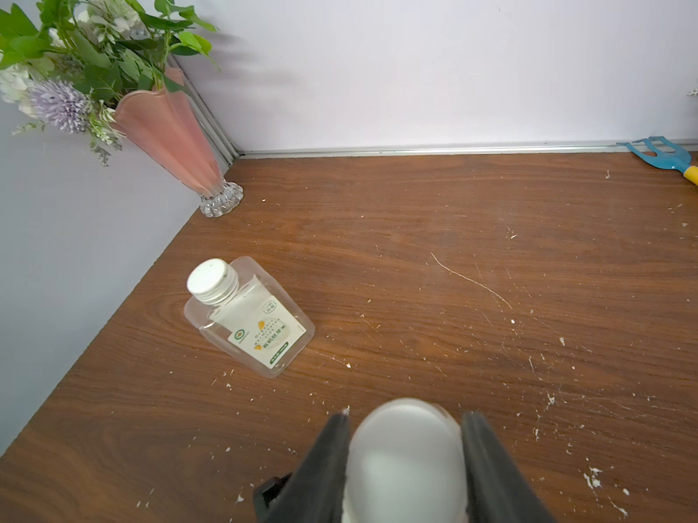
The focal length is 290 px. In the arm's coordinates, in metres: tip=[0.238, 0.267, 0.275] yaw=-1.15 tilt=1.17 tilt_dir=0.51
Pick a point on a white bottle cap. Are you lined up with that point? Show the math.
White bottle cap: pixel (405, 453)
Spot straight below the gripper: (394, 430)
Gap right in the image ≈ 0.005 m
Gap up in the image ≈ -0.008 m
Image right, in the arm's axes = (cos(yaw), sin(yaw)) = (cos(-1.15), sin(-1.15)) = (0.408, -0.913)
Image up, in the arm's axes = (-sin(yaw), cos(yaw)) = (0.913, 0.408)
Move = gap right × image right + gap up × image up = 0.005 × (0.408, -0.913) + (-0.008) × (0.913, 0.408) = (-0.005, -0.008) m
Target = tip + move = (0.238, 0.267) + (-0.005, -0.008) = (0.233, 0.259) m
Length of the move = √((-0.005)² + (-0.008)²) = 0.009 m
Lined up (within 0.02 m)? 0.009 < 0.02, so yes
